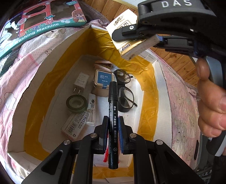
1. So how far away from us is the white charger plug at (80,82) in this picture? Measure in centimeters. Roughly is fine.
roughly 20 centimeters
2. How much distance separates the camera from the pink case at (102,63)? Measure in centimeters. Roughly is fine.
roughly 26 centimeters
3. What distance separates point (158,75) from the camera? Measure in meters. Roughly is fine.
roughly 0.20 meters
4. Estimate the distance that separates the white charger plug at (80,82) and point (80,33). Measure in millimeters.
roughly 121 millimeters
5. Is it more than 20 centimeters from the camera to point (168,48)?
nope
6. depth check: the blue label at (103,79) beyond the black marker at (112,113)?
yep
